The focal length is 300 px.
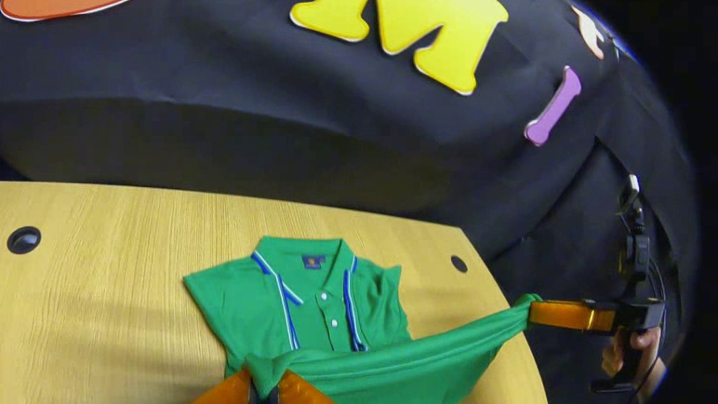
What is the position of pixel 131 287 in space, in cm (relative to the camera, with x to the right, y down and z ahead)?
(-25.9, 10.6, 25.6)

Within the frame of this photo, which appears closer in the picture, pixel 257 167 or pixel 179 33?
pixel 179 33

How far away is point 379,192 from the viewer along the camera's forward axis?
2.040ft

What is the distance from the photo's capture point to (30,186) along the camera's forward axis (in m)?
0.26

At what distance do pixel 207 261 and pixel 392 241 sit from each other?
375 mm

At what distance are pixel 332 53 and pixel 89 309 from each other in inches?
19.01

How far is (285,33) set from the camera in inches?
13.19

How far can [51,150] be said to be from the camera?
261mm

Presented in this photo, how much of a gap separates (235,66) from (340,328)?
41.9 cm

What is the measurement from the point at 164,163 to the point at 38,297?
0.960ft

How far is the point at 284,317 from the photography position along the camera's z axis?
1.083 ft

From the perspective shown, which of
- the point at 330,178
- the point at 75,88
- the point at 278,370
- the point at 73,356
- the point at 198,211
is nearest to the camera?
the point at 278,370

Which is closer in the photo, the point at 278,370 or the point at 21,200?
the point at 278,370

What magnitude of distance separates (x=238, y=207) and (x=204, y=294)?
0.21m

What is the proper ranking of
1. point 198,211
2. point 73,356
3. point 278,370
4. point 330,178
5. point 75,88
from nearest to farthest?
point 278,370 → point 73,356 → point 75,88 → point 198,211 → point 330,178

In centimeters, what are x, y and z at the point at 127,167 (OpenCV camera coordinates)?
(-34.4, -8.0, 35.7)

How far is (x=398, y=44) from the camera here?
400mm

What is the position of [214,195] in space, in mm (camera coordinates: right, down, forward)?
(-246, -20, 471)

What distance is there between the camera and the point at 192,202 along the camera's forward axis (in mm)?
431

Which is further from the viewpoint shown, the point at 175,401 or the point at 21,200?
the point at 21,200

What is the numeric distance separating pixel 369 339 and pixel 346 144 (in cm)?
34.0

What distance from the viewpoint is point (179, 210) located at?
40.1 cm

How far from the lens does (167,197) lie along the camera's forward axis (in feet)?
1.35
